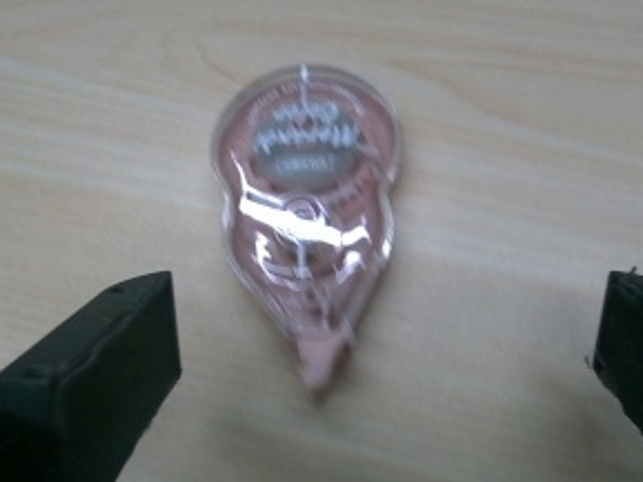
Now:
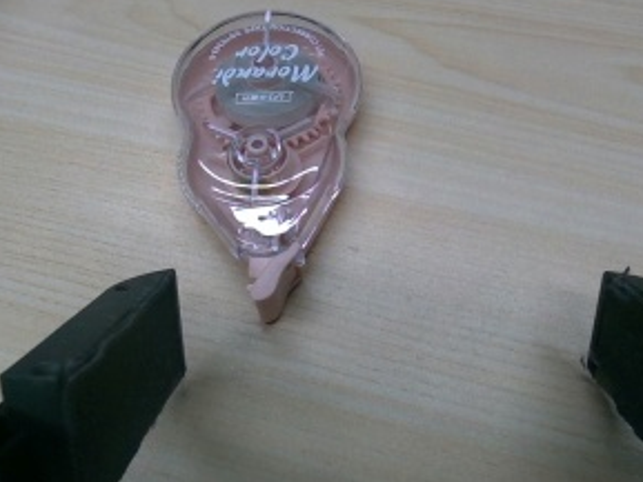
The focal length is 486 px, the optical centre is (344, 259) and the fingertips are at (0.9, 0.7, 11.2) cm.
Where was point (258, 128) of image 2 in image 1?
[301, 194]
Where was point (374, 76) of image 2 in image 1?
[414, 126]
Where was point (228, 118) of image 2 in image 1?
[268, 180]
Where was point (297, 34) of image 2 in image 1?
[335, 91]
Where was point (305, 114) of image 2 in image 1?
[346, 172]
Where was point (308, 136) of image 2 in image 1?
[350, 197]
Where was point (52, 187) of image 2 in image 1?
[98, 255]
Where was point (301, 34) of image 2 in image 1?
[339, 91]
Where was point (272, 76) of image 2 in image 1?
[312, 140]
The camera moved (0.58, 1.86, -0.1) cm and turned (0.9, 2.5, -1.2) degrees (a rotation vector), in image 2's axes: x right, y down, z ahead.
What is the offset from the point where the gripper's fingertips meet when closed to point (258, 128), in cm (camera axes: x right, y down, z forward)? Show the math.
In image 1: (301, 194)
Lens distortion: small
Without the rotation = (301, 194) rotated by (-0.9, -2.5, 1.2) degrees = (281, 200)
Parallax in y = 200 - 128 = 72 px
Pixels from centre = 200 - 259 = -59 px
Depth = (focal length × move down - pixels from centre × move ahead) / parallax = (486 × 1.86 - (-59) × (-0.1)) / 72 = (903.96 - 5.9) / 72 = 898.06 / 72 = 12.5 cm
Right of the camera = (x - centre x) × depth / focal length = (258 - 344) × 12.5 / 486 = -2.2 cm
Down from the camera = (y - centre y) × depth / focal length = (128 - 259) × 12.5 / 486 = -3.4 cm
From the fingertips = (right, down, depth) - fingertips = (-2.2, -3.4, 12.5) - (0.9, 0.7, 11.2) = (-3.1, -4.1, 1.3) cm
Between the fingers? no
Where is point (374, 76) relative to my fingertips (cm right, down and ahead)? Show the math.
In image 1: (414, 126)
Lens distortion: small
Without the rotation = (414, 126) rotated by (-0.9, -2.5, 1.2) degrees = (395, 136)
Parallax in y = 136 - 76 = 60 px
Pixels from centre = 136 - 259 = -123 px
Depth = (focal length × move down - pixels from centre × move ahead) / parallax = (486 × 1.86 - (-123) × (-0.1)) / 60 = (903.96 - 12.3) / 60 = 891.66 / 60 = 14.9 cm
Right of the camera = (x - centre x) × depth / focal length = (374 - 344) × 14.9 / 486 = 0.9 cm
Down from the camera = (y - centre y) × depth / focal length = (76 - 259) × 14.9 / 486 = -5.6 cm
From the fingertips = (right, down, depth) - fingertips = (0.9, -5.6, 14.9) - (0.9, 0.7, 11.2) = (0.0, -6.3, 3.7) cm
Between the fingers? no
